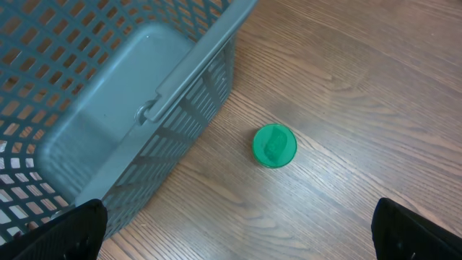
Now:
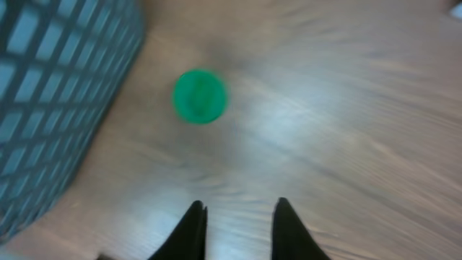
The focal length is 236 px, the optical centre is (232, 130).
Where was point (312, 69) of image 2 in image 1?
[363, 135]
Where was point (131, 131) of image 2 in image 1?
[204, 167]
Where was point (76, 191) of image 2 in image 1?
[148, 212]
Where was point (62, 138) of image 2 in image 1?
[168, 162]
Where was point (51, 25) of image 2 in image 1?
[207, 85]
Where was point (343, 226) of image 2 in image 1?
out of view
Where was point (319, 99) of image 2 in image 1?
[369, 161]
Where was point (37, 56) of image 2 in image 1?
[194, 103]
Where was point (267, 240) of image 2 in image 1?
out of view
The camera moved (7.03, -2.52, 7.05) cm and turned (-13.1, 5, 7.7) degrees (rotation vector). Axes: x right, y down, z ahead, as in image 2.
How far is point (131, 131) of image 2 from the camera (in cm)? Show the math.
Match in image 1: (204, 167)
Lens distortion: small
With the camera's turn undone = (204, 167) rotated by (13.1, -5, -7.7) degrees = (185, 118)
Parallax in x = 185 − 131 = 54 px
Pixels from centre = 185 − 232 = -47 px
Depth = (focal length × move right − pixels from centre × move ahead) ÷ parallax = (236 × 7.03 − (-47) × 7.05) ÷ 54 = (1659.08 − (-331.35)) ÷ 54 = 1990.43 ÷ 54 = 36.9 cm
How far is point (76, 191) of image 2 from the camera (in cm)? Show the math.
Match in image 1: (148, 212)
Lens distortion: small
With the camera's turn undone = (148, 212) rotated by (13.1, -5, -7.7) degrees = (138, 168)
Parallax in x = 138 − 76 = 62 px
Pixels from centre = 138 − 232 = -94 px
Depth = (focal length × move right − pixels from centre × move ahead) ÷ parallax = (236 × 7.03 − (-94) × 7.05) ÷ 62 = (1659.08 − (-662.7)) ÷ 62 = 2321.78 ÷ 62 = 37.4 cm
